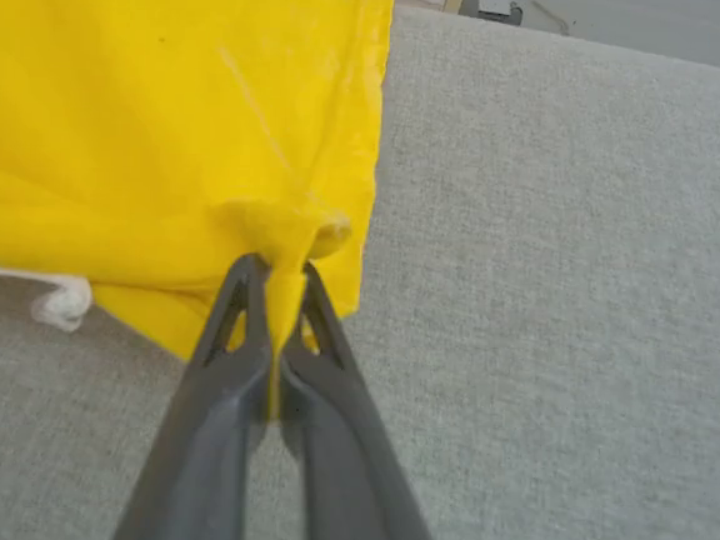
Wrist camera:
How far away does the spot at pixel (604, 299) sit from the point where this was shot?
0.199m

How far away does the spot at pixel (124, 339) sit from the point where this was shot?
0.159m

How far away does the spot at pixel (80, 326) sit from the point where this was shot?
0.158m

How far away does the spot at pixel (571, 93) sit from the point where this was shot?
0.262m

